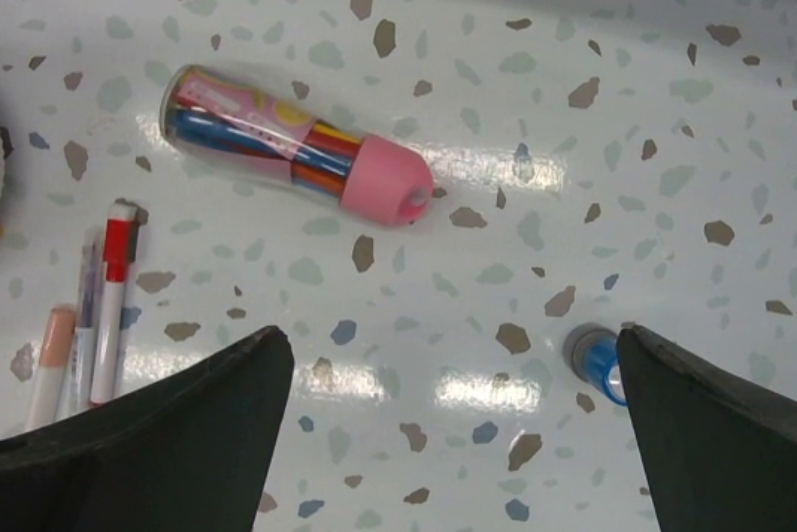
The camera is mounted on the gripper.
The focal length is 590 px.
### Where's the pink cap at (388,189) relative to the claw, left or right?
Left

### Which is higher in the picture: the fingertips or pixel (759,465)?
The fingertips

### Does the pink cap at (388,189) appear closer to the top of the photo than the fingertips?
Yes

